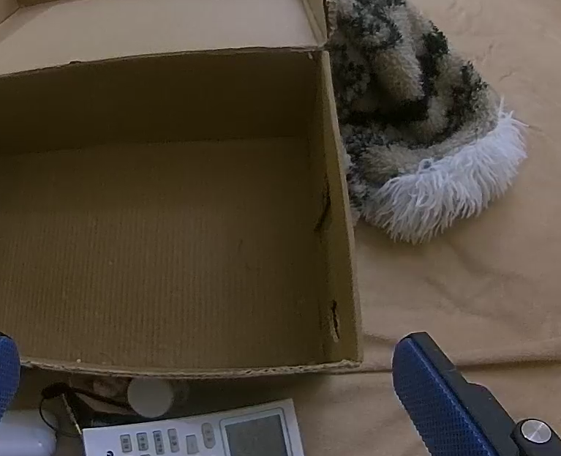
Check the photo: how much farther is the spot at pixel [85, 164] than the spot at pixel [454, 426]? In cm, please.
approximately 26.3cm
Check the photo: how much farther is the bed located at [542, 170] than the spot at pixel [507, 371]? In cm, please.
approximately 13.4cm
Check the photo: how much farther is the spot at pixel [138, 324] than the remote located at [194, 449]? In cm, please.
approximately 8.3cm
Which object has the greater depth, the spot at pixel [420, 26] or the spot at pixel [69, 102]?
the spot at pixel [420, 26]
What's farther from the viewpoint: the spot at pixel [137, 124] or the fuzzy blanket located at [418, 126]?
the fuzzy blanket located at [418, 126]
